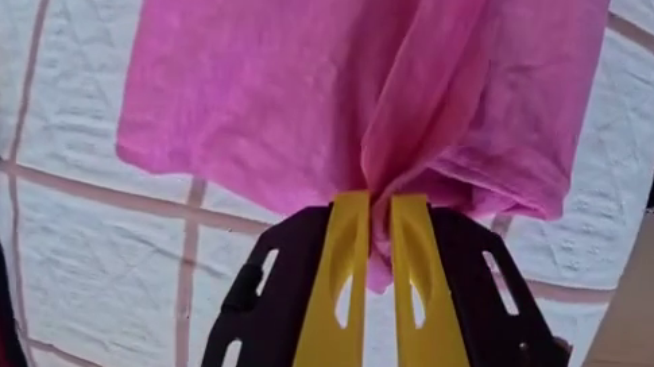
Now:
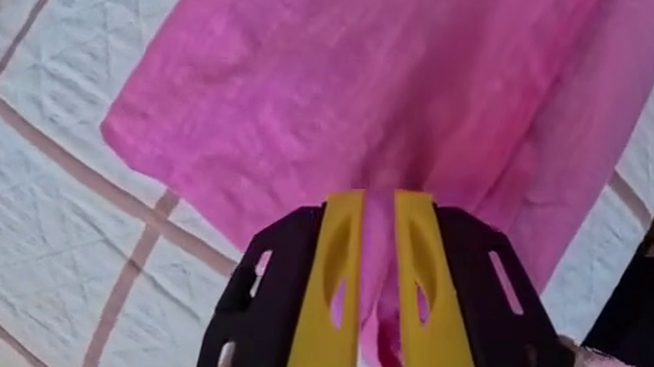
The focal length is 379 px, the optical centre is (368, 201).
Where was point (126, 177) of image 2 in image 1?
[154, 184]
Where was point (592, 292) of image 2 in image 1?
[638, 148]
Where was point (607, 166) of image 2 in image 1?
[600, 10]
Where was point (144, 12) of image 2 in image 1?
[119, 41]
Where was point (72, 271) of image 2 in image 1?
[138, 289]
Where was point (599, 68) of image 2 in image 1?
out of view
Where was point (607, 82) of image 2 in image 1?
out of view
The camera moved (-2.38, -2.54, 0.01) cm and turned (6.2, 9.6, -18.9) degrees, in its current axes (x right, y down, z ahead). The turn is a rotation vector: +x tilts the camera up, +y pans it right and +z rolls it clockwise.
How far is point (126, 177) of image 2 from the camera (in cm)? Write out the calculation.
Match in image 1: (154, 184)
Lens distortion: too large to triangulate
Depth by eye ≈ 21.7 cm
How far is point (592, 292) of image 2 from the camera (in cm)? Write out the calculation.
Match in image 1: (638, 148)
Lens distortion: too large to triangulate
Depth by eye ≈ 25.1 cm
